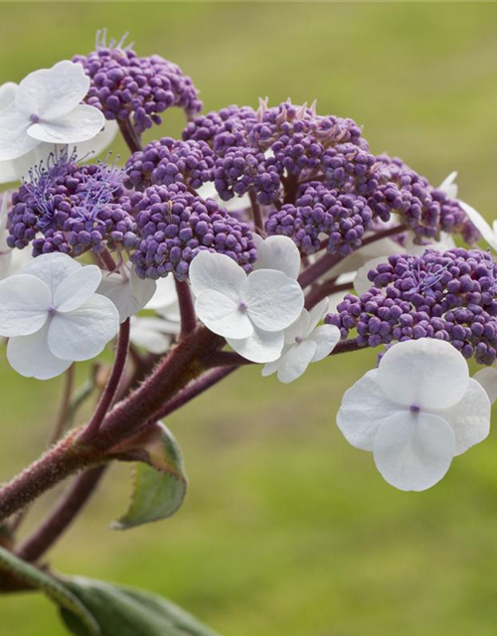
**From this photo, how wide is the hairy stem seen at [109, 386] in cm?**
0.3 centimetres

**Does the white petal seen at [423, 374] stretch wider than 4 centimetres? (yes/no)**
no

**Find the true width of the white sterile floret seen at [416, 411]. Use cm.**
2.6 centimetres

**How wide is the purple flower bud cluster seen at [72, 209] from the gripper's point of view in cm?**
2.5 centimetres

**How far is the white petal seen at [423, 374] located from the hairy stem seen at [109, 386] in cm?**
7.7 centimetres

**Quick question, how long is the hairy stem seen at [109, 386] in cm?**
2.9 centimetres

